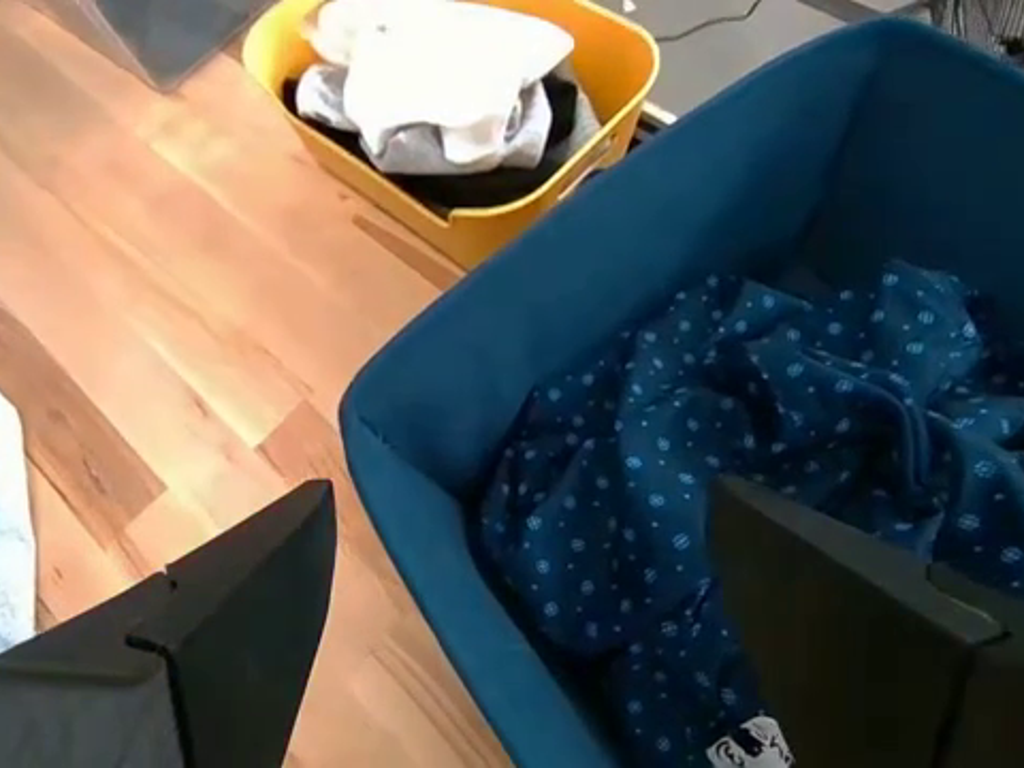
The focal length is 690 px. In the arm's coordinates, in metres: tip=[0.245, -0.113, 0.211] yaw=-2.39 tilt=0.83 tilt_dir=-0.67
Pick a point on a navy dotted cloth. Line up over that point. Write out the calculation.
Navy dotted cloth: pixel (796, 470)
Spot straight below the gripper: (567, 626)
Error right in the image ≈ 0.082 m
Error up in the image ≈ 0.048 m
Image right, in the arm's axes = (cos(yaw), sin(yaw)) = (cos(-2.39), sin(-2.39)) = (-0.731, -0.683)
Image up, in the arm's axes = (-sin(yaw), cos(yaw)) = (0.683, -0.731)
Move = error right · image right + error up · image up = 0.082 · (-0.731, -0.683) + 0.048 · (0.683, -0.731) = (-0.027, -0.091) m
New position = tip + move = (0.245, -0.113) + (-0.027, -0.091) = (0.218, -0.204) m
Distance to move = √((-0.027)² + (-0.091)²) = 0.095 m
Already lined up (within 0.02 m)? 0.095 ≥ 0.02, so no
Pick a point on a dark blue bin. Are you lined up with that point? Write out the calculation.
Dark blue bin: pixel (476, 340)
Spot straight below the gripper: (567, 626)
Error right in the image ≈ -0.027 m
Error up in the image ≈ 0.099 m
Image right, in the arm's axes = (cos(yaw), sin(yaw)) = (cos(-2.39), sin(-2.39)) = (-0.731, -0.683)
Image up, in the arm's axes = (-sin(yaw), cos(yaw)) = (0.683, -0.731)
Move = error right · image right + error up · image up = -0.027 · (-0.731, -0.683) + 0.099 · (0.683, -0.731) = (0.087, -0.054) m
New position = tip + move = (0.245, -0.113) + (0.087, -0.054) = (0.332, -0.167) m
Distance to move = √(0.087² + (-0.054)²) = 0.102 m
Lined up (within 0.02 m)? 0.102 ≥ 0.02, so no
